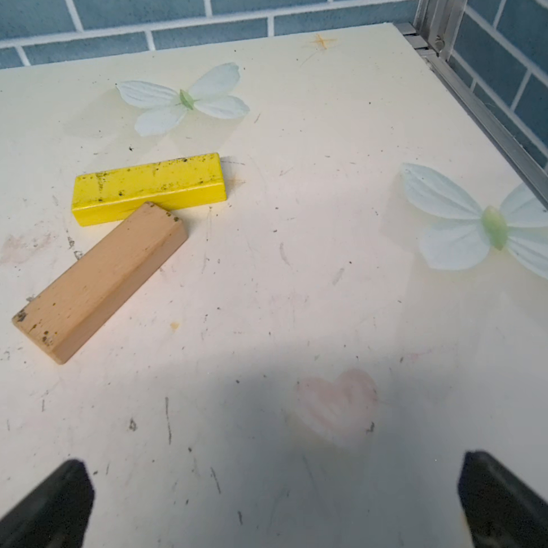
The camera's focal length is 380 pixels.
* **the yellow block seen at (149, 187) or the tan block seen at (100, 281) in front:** tan block
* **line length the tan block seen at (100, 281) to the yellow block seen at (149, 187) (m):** 0.07
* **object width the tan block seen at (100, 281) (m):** 0.03
